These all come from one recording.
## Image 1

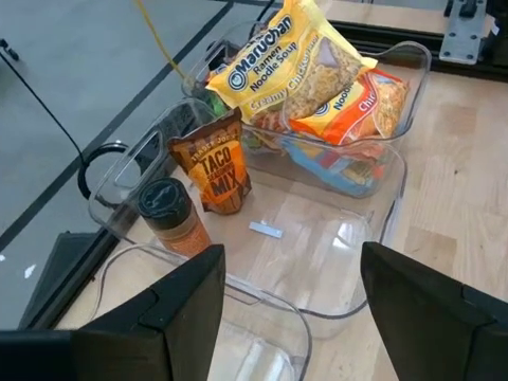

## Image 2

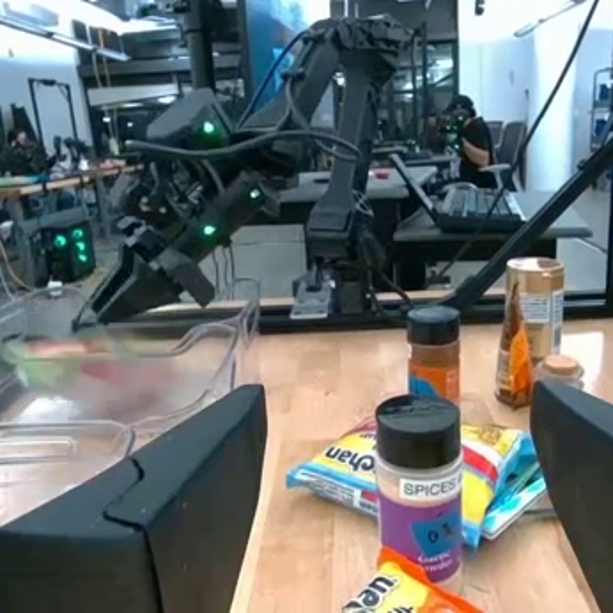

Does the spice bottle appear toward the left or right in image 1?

left

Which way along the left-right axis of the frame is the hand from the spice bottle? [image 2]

left

